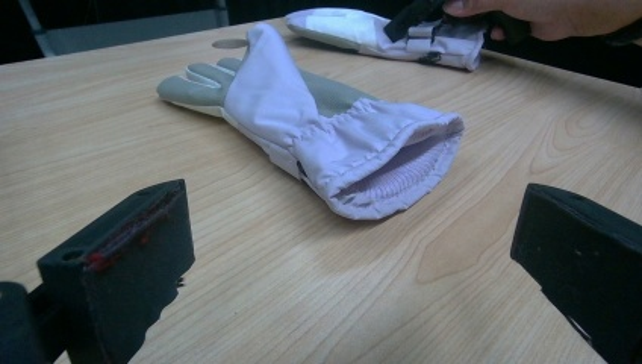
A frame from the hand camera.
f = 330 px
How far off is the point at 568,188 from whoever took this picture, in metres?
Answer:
0.208 m
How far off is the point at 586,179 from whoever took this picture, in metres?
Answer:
0.215 m
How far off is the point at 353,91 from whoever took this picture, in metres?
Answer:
0.255 m
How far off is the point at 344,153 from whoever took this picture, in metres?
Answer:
0.179 m
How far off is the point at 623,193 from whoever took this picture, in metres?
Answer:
0.205 m
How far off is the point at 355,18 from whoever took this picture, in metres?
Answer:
0.402 m
